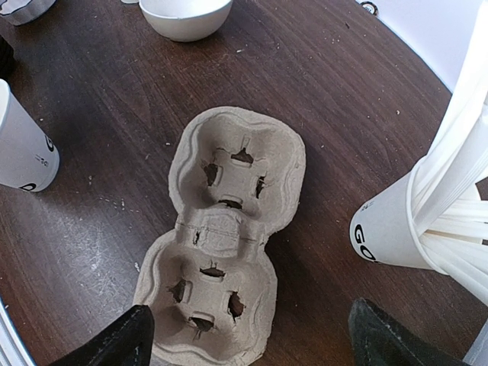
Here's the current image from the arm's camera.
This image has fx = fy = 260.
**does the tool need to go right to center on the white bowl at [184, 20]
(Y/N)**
N

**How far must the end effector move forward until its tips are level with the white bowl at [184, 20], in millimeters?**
219

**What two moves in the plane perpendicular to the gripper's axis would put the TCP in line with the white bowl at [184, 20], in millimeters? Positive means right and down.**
-70, -149

